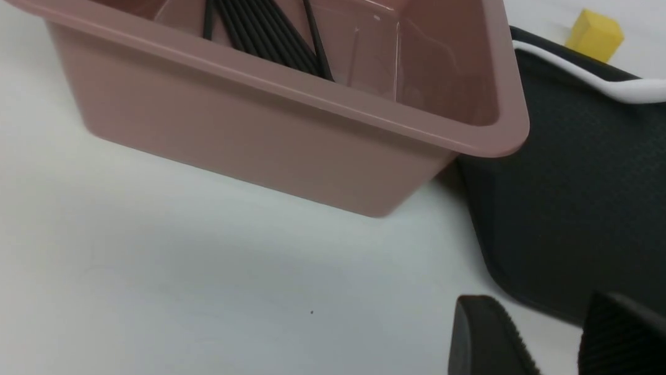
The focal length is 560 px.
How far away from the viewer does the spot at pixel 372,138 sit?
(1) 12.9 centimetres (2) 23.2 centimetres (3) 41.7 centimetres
2
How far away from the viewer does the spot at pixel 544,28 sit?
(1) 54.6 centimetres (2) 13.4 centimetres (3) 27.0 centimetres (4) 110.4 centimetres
1
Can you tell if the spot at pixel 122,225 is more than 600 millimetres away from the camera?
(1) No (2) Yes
1
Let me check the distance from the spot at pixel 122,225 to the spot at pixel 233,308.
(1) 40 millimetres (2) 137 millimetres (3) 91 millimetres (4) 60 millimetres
4
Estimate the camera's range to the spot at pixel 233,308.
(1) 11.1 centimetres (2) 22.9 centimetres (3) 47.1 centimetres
2
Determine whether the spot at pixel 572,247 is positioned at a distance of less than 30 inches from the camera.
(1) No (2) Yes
2
